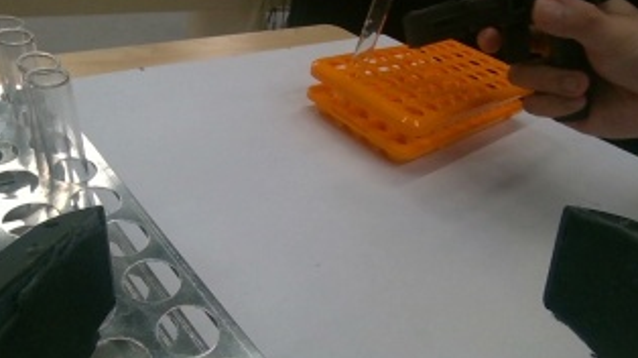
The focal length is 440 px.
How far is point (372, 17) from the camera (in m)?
0.361
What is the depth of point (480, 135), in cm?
45.5
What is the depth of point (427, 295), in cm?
26.7
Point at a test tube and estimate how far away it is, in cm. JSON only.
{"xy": [59, 155], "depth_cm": 18.9}
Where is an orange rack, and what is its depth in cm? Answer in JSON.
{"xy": [413, 98], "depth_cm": 38.5}
